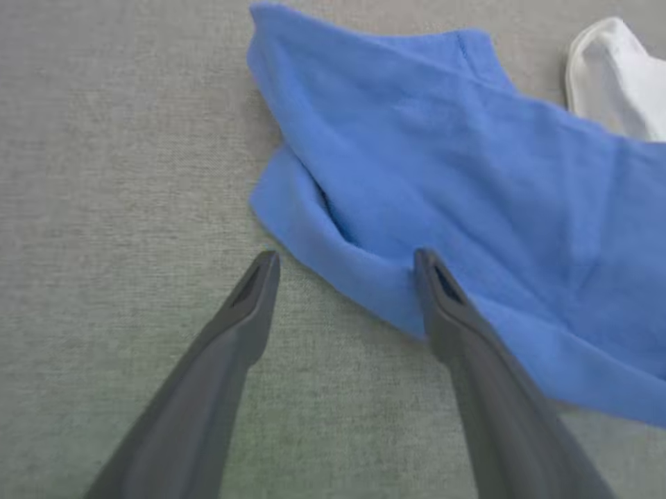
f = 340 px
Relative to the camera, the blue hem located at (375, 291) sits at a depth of 116 millimetres.
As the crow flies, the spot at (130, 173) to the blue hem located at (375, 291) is 102 millimetres.
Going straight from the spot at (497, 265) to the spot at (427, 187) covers 40 millimetres.
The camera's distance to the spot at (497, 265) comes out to 130 millimetres.
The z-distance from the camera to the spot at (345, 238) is 130 millimetres.
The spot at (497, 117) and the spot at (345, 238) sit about 78 millimetres from each other.
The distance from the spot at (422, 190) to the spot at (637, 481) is 146 millimetres.
